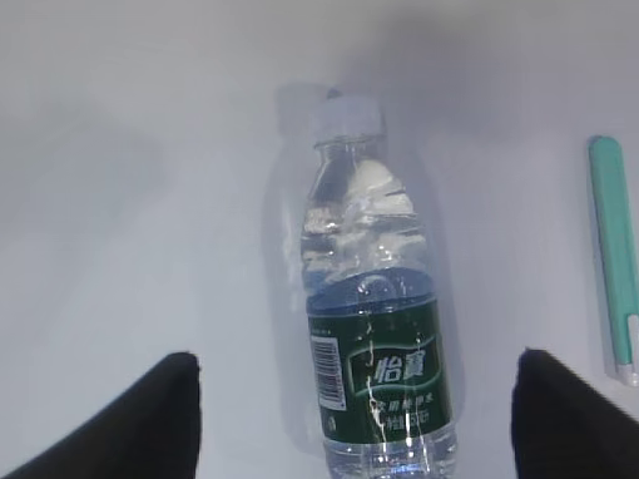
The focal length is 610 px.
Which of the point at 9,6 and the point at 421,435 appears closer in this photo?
the point at 421,435

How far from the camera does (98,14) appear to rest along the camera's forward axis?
30.6 centimetres

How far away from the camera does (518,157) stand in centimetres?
31.6

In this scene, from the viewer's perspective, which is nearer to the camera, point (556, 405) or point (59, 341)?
point (556, 405)

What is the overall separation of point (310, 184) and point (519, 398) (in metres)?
0.209

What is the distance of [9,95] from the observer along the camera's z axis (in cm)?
30.4

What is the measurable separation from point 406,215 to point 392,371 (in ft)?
0.233

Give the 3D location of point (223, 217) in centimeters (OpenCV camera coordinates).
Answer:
(-4.8, -1.1, 30.9)

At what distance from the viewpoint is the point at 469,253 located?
0.315m

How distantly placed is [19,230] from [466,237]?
0.721 ft

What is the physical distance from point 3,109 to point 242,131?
0.113 metres

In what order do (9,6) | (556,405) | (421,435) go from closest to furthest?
(556,405), (421,435), (9,6)

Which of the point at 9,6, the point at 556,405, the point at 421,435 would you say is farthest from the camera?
the point at 9,6

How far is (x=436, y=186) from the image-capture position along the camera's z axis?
31.4 centimetres

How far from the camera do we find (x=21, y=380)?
305 mm

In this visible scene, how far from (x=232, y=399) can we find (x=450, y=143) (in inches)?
6.68

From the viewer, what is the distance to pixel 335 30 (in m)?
0.311

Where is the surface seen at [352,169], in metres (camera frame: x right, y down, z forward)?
(0.015, -0.032, 0.282)

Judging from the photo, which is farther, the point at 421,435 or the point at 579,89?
the point at 579,89

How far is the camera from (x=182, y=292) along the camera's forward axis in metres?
0.308

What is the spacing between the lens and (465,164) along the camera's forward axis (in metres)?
0.315

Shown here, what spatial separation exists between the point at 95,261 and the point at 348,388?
140 millimetres

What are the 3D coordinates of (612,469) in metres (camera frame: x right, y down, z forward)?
(0.038, 0.030, 0.079)
